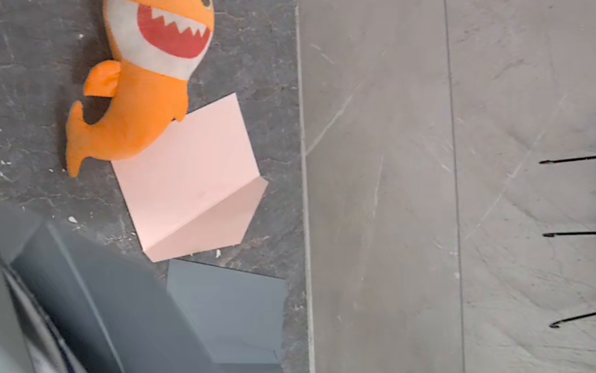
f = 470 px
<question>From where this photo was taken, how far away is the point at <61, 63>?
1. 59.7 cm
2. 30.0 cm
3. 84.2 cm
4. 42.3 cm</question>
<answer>4.</answer>
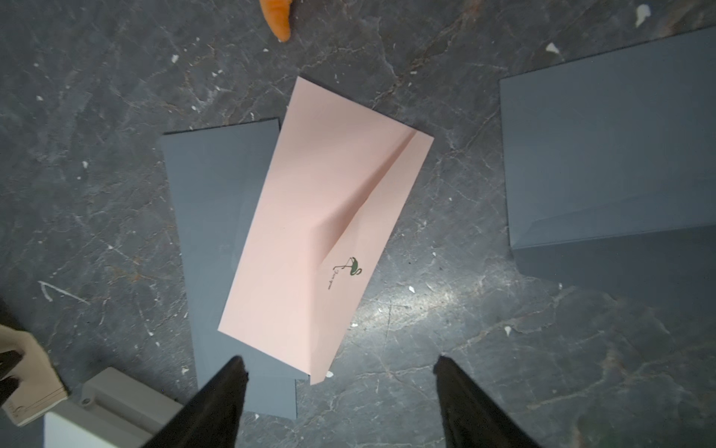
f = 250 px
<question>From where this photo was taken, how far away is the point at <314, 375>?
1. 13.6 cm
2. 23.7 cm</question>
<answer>2.</answer>
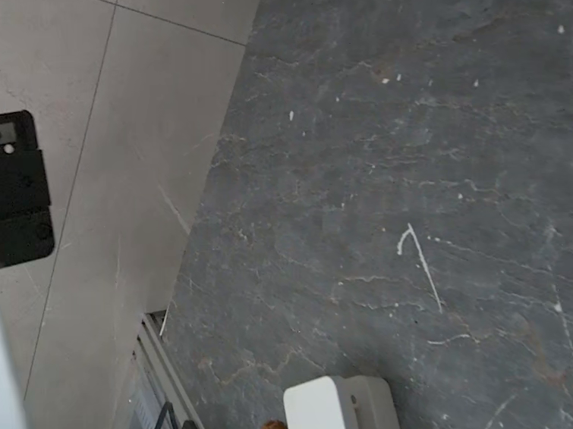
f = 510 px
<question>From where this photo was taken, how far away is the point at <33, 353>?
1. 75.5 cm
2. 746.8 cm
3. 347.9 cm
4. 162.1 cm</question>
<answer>1.</answer>
